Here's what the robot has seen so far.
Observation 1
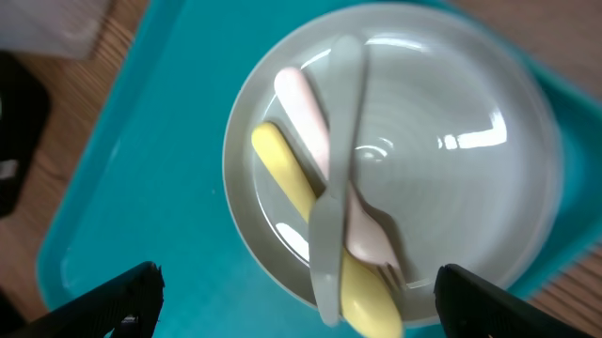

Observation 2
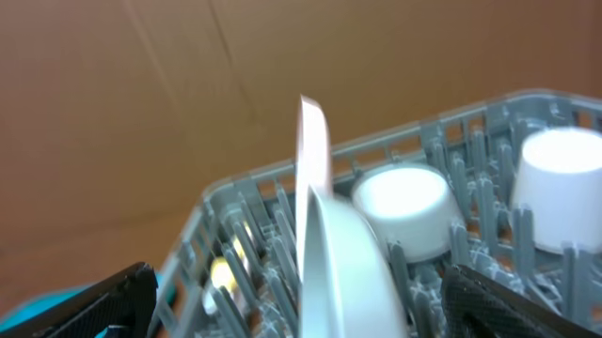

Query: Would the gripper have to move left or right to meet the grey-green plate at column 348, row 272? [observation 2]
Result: Right.
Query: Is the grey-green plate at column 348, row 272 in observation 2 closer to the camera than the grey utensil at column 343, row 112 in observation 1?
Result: Yep.
